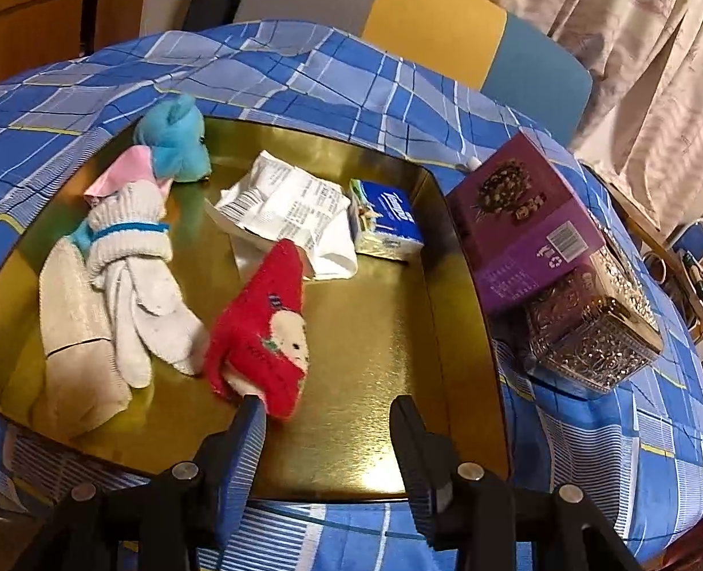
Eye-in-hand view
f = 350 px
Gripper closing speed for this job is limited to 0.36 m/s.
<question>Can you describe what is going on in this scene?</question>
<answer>A gripper with two dark fingers is held over a shiny gold tray on a cloth-covered table. The tray holds soft items such as a white glove and a red felt figure, along with a white packet and a small blue box. A purple box and a glittery, ornate container sit to the right of the tray.</answer>
<question>For this image, determine the depth of the purple box @ (523, 219).</question>
<answer>Approx. 21.3 cm</answer>
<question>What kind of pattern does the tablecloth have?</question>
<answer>Blue plaid with white and yellow lines</answer>
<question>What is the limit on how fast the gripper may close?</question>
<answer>The gripper's closing speed is limited to 0.36 m/s.</answer>
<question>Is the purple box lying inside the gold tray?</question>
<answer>No, the purple box is outside the tray, on its right side.</answer>
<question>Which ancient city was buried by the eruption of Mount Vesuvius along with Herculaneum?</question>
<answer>Pompeii</answer>
